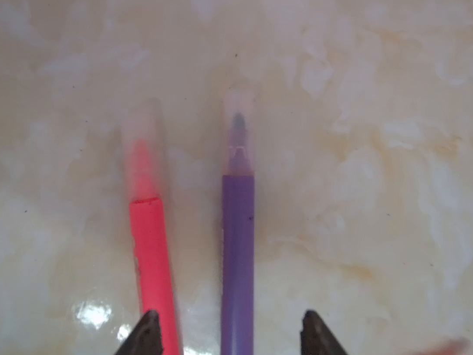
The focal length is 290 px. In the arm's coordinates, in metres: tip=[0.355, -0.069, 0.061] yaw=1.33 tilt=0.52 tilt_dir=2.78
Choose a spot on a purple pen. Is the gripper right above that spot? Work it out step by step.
Purple pen: pixel (238, 174)
Spot straight below the gripper: (219, 284)
Gap right in the image ≈ 0.009 m
Gap up in the image ≈ 0.048 m
Image right, in the arm's axes = (cos(yaw), sin(yaw)) = (cos(1.33), sin(1.33)) = (0.238, 0.971)
Image up, in the arm's axes = (-sin(yaw), cos(yaw)) = (-0.971, 0.238)
Move = gap right * image right + gap up * image up = 0.009 * (0.238, 0.971) + 0.048 * (-0.971, 0.238) = (-0.044, 0.020) m
Target = tip + move = (0.355, -0.069) + (-0.044, 0.020) = (0.311, -0.049) m
Length of the move = sqrt((-0.044)^2 + 0.020^2) = 0.048 m
Lined up (within 0.02 m)? 0.048 >= 0.02, so no
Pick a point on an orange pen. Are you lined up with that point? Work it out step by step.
Orange pen: pixel (139, 131)
Spot straight below the gripper: (219, 284)
Gap right in the image ≈ -0.038 m
Gap up in the image ≈ 0.067 m
Image right, in the arm's axes = (cos(yaw), sin(yaw)) = (cos(1.33), sin(1.33)) = (0.238, 0.971)
Image up, in the arm's axes = (-sin(yaw), cos(yaw)) = (-0.971, 0.238)
Move = gap right * image right + gap up * image up = -0.038 * (0.238, 0.971) + 0.067 * (-0.971, 0.238) = (-0.074, -0.021) m
Target = tip + move = (0.355, -0.069) + (-0.074, -0.021) = (0.281, -0.090) m
Length of the move = sqrt((-0.074)^2 + (-0.021)^2) = 0.077 m
Lined up (within 0.02 m)? 0.077 >= 0.02, so no
